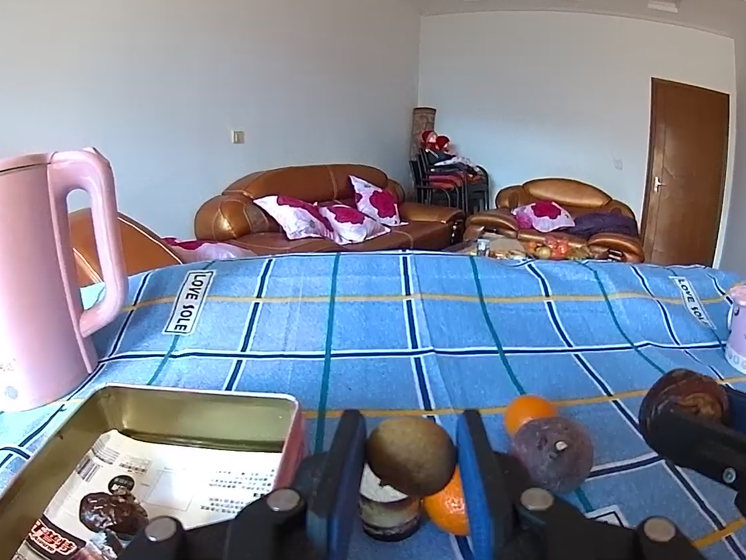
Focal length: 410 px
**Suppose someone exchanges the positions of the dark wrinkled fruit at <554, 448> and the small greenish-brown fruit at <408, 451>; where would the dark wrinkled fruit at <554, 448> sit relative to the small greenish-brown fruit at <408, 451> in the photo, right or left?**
Left

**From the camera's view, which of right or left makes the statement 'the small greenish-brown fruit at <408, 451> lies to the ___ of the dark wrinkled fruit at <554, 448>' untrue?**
Right

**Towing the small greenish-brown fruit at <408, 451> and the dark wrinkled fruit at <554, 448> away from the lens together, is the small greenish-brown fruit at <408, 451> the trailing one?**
Yes

